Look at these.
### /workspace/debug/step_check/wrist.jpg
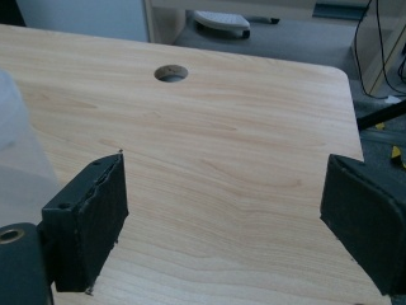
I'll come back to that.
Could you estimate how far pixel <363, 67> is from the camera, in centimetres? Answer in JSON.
{"result_cm": 149.0}
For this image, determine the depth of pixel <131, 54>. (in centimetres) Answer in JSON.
{"result_cm": 44.5}
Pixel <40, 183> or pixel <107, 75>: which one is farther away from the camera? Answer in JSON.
{"result": "pixel <107, 75>"}
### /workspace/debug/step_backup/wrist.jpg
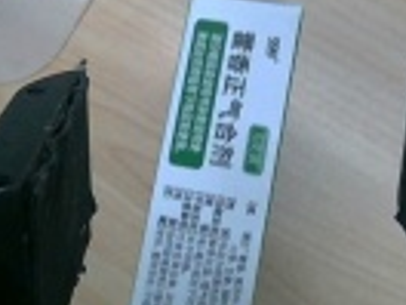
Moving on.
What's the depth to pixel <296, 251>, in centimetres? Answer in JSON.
{"result_cm": 24.9}
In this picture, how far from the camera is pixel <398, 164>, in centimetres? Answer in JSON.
{"result_cm": 25.1}
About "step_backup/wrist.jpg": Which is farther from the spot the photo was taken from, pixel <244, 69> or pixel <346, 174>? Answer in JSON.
{"result": "pixel <346, 174>"}
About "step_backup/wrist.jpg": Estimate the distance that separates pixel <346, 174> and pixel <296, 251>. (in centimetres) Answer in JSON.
{"result_cm": 3.4}
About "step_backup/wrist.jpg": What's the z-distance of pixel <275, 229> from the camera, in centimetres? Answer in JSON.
{"result_cm": 25.0}
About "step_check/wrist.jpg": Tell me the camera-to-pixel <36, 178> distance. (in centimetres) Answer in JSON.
{"result_cm": 21.7}
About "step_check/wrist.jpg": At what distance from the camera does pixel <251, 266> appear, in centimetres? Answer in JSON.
{"result_cm": 21.0}
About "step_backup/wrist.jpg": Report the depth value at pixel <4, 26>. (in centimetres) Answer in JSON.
{"result_cm": 24.5}
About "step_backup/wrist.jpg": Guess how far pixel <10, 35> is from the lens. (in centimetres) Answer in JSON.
{"result_cm": 24.7}
